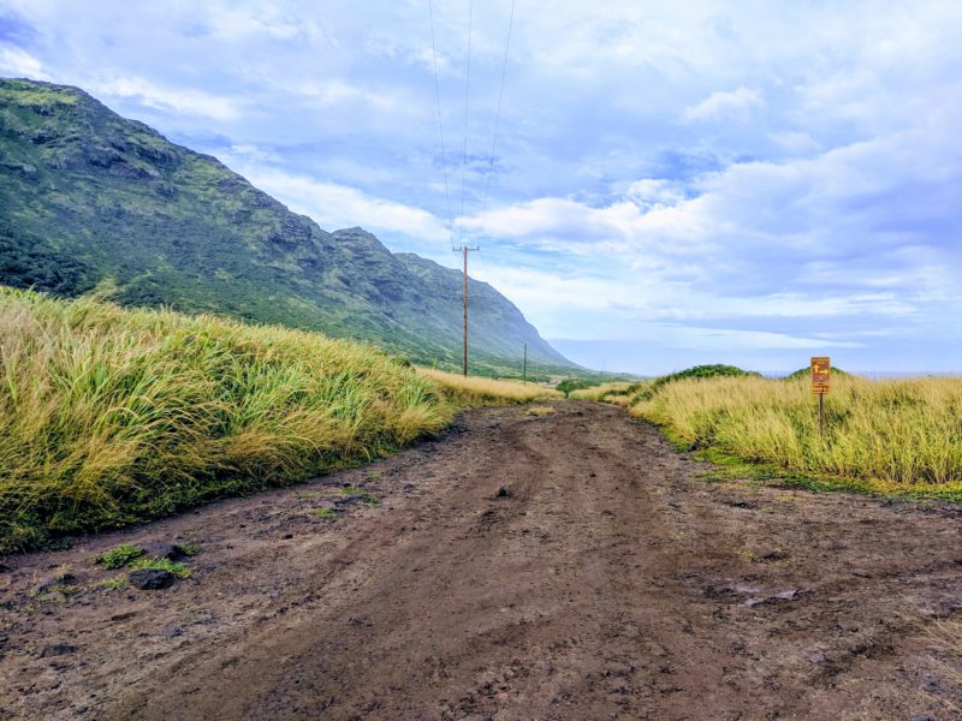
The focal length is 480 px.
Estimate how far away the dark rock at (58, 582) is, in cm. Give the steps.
Edge pixels: (34, 589), (76, 577)
Physical size ≈ 30.9 cm
Apparent size = sqrt((76 - 34)^2 + (589 - 577)^2) = 44 px
Depth = focal length * physical size / apparent size = 480 * 30.9 / 44 = 337.1 cm
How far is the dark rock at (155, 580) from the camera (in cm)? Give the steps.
Edge pixels: (128, 578), (176, 578)
Physical size ≈ 34.7 cm
Apparent size = 176 - 128 = 48 px
Depth = focal length * physical size / apparent size = 480 * 34.7 / 48 = 347.0 cm
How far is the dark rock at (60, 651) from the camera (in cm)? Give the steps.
Edge pixels: (39, 652), (76, 648)
Physical size ≈ 19.9 cm
Apparent size = sqrt((76 - 39)^2 + (652 - 648)^2) = 37 px
Depth = focal length * physical size / apparent size = 480 * 19.9 / 37 = 258.2 cm
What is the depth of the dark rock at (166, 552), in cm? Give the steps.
Edge pixels: (142, 548), (189, 554)
Physical size ≈ 38.7 cm
Apparent size = sqrt((189 - 142)^2 + (554 - 548)^2) = 47 px
Depth = focal length * physical size / apparent size = 480 * 38.7 / 47 = 395.2 cm
